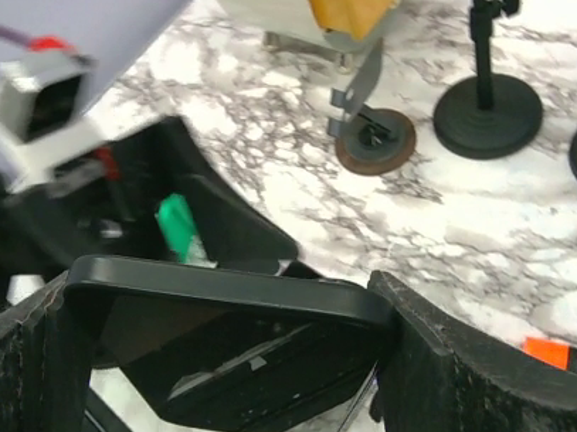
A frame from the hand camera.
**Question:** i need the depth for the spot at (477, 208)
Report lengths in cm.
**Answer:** 57.6 centimetres.

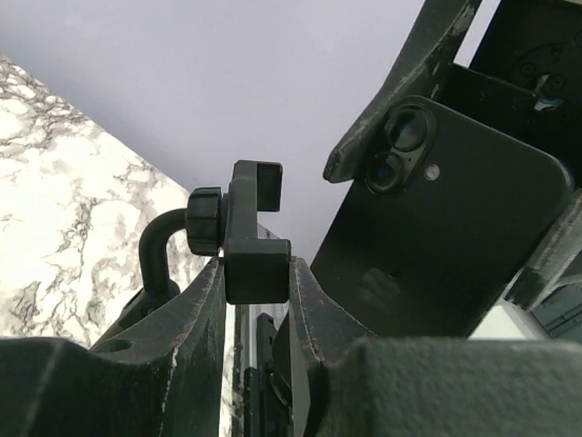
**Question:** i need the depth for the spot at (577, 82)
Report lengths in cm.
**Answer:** 16.8 centimetres.

